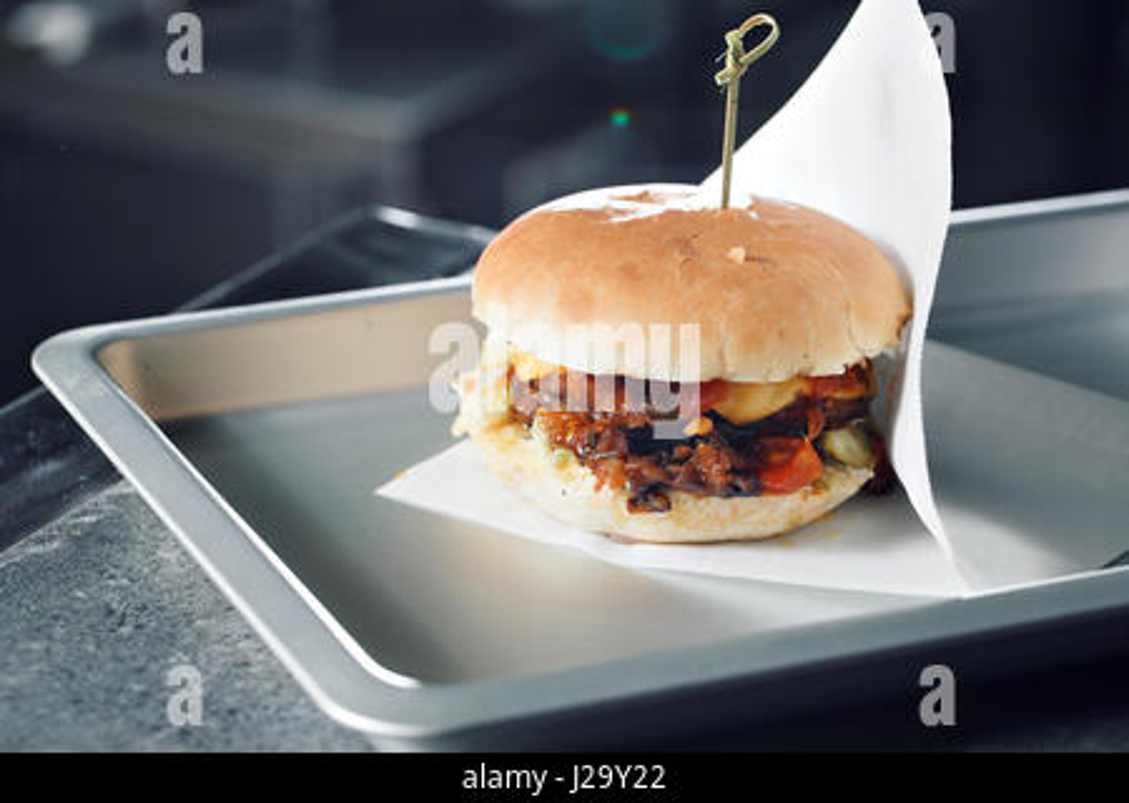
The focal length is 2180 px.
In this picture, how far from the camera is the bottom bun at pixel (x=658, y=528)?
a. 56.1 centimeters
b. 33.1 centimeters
a

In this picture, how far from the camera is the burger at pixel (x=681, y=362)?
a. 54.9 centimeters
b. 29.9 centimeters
a

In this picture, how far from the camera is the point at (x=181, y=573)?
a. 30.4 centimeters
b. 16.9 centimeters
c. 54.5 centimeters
c

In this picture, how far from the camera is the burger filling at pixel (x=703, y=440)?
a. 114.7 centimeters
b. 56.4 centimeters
b

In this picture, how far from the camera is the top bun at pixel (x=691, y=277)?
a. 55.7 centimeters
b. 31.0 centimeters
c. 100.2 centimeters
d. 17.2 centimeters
a

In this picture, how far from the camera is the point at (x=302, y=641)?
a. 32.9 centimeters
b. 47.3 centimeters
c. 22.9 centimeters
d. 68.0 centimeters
b

